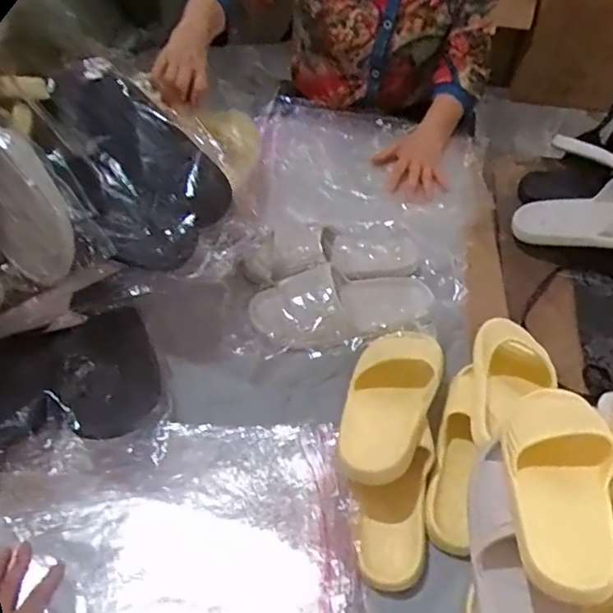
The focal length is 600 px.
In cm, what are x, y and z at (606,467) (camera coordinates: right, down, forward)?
(29.3, 15.7, 58.8)

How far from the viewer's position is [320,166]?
3.725 feet

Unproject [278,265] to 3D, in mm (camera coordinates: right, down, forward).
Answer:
(-43, -64, 947)

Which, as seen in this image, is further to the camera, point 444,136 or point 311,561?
point 444,136

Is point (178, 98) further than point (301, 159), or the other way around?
point (301, 159)

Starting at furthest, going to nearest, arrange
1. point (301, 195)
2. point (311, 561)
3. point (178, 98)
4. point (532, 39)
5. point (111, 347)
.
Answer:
point (532, 39) > point (301, 195) > point (178, 98) > point (111, 347) > point (311, 561)

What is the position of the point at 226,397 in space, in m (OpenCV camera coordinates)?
(-0.110, 0.124, 0.827)

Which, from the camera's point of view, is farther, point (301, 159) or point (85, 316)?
point (301, 159)

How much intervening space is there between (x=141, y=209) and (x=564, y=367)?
66.9 centimetres

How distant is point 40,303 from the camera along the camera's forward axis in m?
0.78

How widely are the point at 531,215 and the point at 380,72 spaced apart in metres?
0.51

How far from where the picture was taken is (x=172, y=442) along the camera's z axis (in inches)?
29.33

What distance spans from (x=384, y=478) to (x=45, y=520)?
0.40 meters

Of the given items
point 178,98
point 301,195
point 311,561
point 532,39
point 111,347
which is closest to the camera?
point 311,561

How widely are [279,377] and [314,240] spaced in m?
0.23

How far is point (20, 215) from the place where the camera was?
0.72 metres

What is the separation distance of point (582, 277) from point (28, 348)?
2.809ft

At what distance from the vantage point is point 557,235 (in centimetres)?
101.2

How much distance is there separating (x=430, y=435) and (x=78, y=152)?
22.97 inches

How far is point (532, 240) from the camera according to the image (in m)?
1.03

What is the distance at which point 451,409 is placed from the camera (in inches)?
29.92

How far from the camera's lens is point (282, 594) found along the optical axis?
64.8cm

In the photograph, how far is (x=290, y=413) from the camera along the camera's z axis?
0.82m
